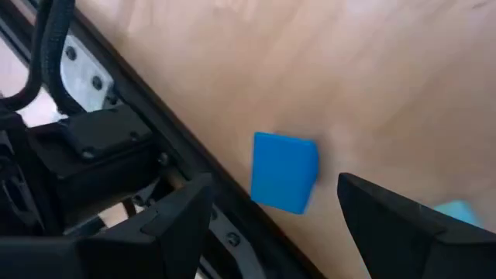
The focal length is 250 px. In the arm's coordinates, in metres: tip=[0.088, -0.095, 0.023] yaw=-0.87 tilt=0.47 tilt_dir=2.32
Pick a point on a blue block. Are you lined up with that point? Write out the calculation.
Blue block: pixel (284, 170)
Going straight down, the gripper lands at: (288, 167)
Gap right in the image ≈ -0.002 m
Gap up in the image ≈ -0.002 m
Image right, in the arm's axes = (cos(yaw), sin(yaw)) = (cos(-0.87), sin(-0.87)) = (0.645, -0.764)
Image up, in the arm's axes = (-sin(yaw), cos(yaw)) = (0.764, 0.645)
Move = gap right · image right + gap up · image up = -0.002 · (0.645, -0.764) + (-0.002) · (0.764, 0.645) = (-0.003, 0.000) m
Target = tip + move = (0.088, -0.095) + (-0.003, 0.000) = (0.085, -0.095) m
Length of the move = √((-0.003)² + 0.000²) = 0.003 m
Lined up (within 0.02 m)? 0.003 < 0.02, so yes
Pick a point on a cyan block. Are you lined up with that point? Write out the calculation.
Cyan block: pixel (457, 211)
Going straight down, the gripper lands at: (288, 167)
Gap right in the image ≈ 0.073 m
Gap up in the image ≈ -0.009 m
Image right, in the arm's axes = (cos(yaw), sin(yaw)) = (cos(-0.87), sin(-0.87)) = (0.645, -0.764)
Image up, in the arm's axes = (-sin(yaw), cos(yaw)) = (0.764, 0.645)
Move = gap right · image right + gap up · image up = 0.073 · (0.645, -0.764) + (-0.009) · (0.764, 0.645) = (0.040, -0.062) m
Target = tip + move = (0.088, -0.095) + (0.040, -0.062) = (0.128, -0.157) m
Length of the move = √(0.040² + (-0.062)²) = 0.074 m
Lined up (within 0.02 m)? 0.074 ≥ 0.02, so no
